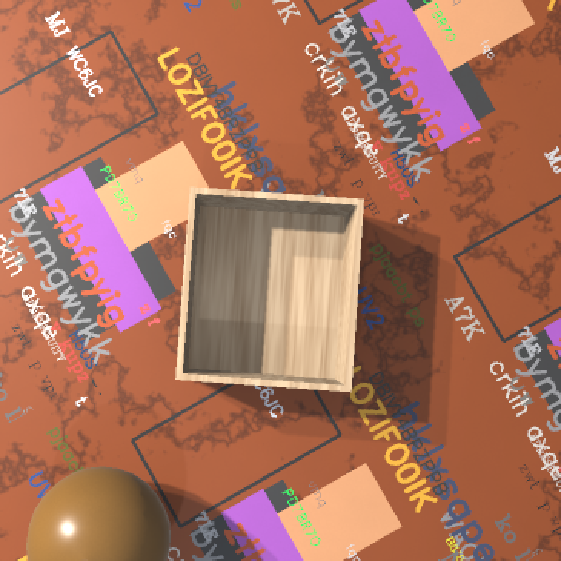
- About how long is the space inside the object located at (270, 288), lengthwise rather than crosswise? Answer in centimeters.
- Roughly 7.2 cm
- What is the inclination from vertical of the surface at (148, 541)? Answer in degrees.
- Roughly 37 degrees
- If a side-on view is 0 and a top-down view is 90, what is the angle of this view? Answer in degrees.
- Roughly 85 degrees
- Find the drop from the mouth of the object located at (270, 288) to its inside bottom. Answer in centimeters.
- Roughly 3.1 cm
